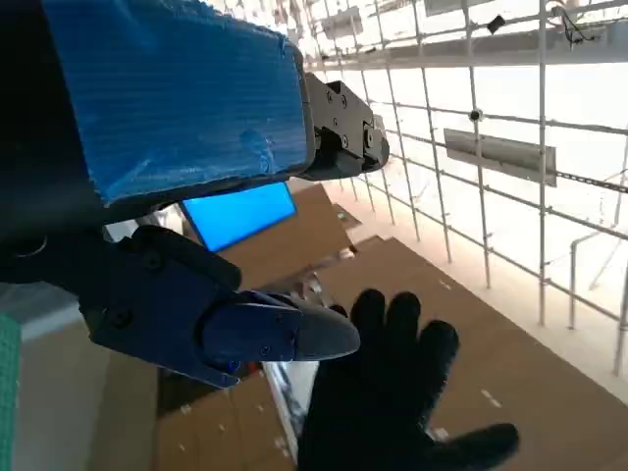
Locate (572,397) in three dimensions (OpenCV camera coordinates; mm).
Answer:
(1366, 842, 2003)

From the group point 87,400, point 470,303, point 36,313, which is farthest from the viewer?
point 470,303

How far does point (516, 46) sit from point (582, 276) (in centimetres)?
158.9

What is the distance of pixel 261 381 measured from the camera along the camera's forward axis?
2.591m

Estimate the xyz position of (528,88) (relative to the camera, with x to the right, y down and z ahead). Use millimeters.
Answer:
(1425, -986, 2520)

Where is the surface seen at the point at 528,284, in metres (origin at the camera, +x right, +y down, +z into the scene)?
(1.653, 0.353, 2.930)

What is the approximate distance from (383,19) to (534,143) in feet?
5.935

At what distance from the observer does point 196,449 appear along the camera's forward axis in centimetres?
220.3

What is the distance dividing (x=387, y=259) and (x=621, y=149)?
1.745 metres

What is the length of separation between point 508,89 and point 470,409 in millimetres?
2108

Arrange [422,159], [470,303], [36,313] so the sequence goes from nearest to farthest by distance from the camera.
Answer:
[36,313], [470,303], [422,159]

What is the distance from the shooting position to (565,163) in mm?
2497

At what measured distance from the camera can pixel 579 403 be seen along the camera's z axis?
197.3cm

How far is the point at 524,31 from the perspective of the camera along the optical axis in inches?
91.65

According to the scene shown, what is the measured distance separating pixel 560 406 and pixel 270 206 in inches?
73.15

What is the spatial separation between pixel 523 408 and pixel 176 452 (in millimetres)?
1943

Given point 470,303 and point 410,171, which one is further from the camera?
point 410,171

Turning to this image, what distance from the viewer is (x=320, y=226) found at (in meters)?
3.737

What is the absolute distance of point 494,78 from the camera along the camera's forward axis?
2.723 meters

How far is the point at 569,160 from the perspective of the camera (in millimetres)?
2464

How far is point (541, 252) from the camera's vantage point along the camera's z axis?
9.257 ft

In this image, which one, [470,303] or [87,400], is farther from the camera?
[470,303]
